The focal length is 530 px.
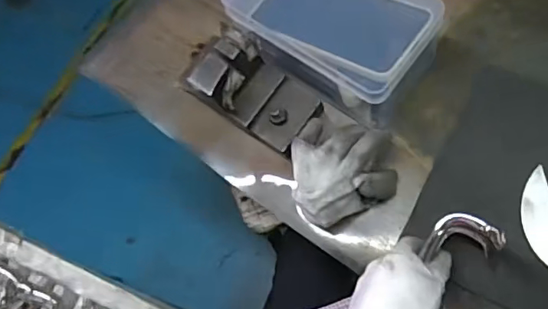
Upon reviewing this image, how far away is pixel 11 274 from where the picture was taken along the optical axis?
68.6 centimetres

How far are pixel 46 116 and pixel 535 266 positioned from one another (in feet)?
4.710

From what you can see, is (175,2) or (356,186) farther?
(175,2)

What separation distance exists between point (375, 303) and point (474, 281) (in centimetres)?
11.9

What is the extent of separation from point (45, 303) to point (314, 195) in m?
0.403

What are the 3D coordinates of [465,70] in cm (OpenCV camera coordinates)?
(18.8, -8.3, 50.2)

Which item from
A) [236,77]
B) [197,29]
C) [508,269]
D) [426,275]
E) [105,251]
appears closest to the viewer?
[426,275]

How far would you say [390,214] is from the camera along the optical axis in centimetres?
48.0

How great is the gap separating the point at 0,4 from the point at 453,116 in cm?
157.1

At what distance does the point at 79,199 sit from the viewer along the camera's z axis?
1.581 metres

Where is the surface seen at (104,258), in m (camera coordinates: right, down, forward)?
(-0.421, 0.275, 1.466)

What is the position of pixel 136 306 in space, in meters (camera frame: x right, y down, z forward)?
(-0.145, 0.168, 0.611)

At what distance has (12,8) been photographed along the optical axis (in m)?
1.733

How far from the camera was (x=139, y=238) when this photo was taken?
1466mm

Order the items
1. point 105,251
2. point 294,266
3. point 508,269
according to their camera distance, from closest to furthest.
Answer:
point 508,269, point 294,266, point 105,251

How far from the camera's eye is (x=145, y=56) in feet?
1.885

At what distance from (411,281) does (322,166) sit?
12.6cm

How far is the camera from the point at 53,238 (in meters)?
1.537

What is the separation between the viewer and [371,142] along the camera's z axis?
1.455 ft

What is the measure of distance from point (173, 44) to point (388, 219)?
28.3 cm

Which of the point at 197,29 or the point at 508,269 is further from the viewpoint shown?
the point at 197,29

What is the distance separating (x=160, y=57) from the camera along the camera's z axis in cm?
57.4

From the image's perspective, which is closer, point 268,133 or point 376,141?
point 376,141
